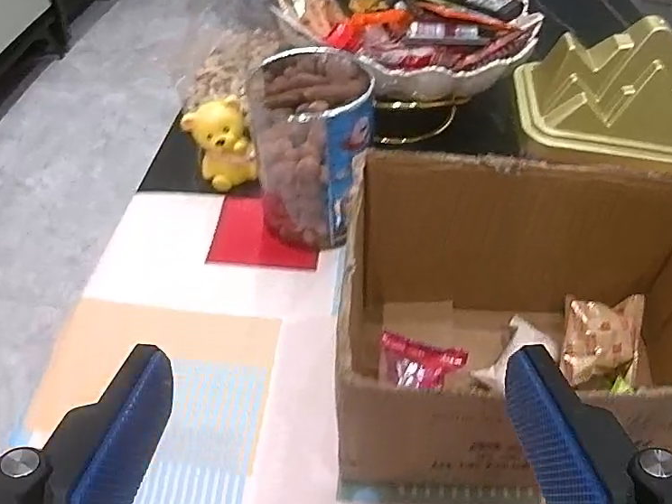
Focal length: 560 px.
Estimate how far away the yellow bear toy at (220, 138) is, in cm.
53.5
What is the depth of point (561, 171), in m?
0.311
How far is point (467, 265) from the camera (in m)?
0.374
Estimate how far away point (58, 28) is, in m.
1.564
